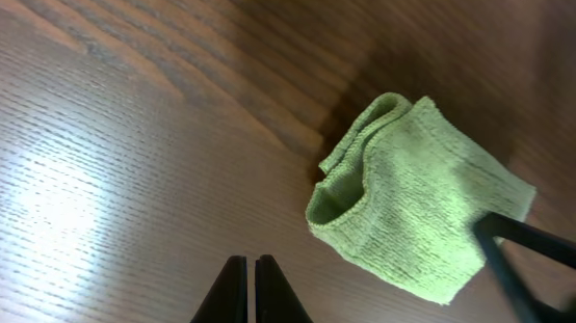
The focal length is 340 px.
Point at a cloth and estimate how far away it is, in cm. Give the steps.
Position in the image: (410, 213)
Edges: (358, 265), (468, 137)
Apparent size = √((468 - 358)² + (265 - 137)²) = 169 px
True size ≈ 10.4 cm
Distance = focal length · true size / apparent size = 340 · 10.4 / 169 = 20.9 cm
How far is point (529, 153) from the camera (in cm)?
27.9
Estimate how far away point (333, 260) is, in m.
0.27
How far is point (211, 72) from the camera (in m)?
0.21
